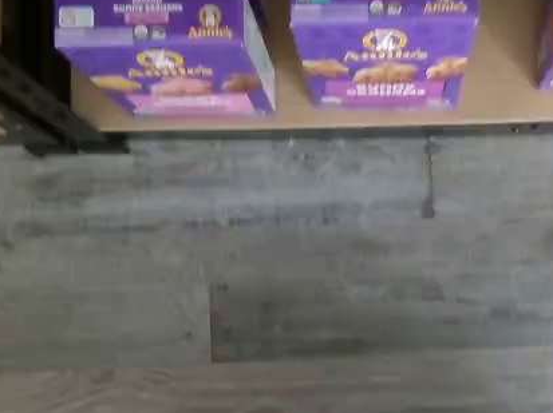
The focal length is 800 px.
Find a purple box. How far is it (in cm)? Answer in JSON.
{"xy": [383, 46], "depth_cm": 63.1}
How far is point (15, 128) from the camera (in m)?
0.777
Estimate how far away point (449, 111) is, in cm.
79.1
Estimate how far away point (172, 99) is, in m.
0.716
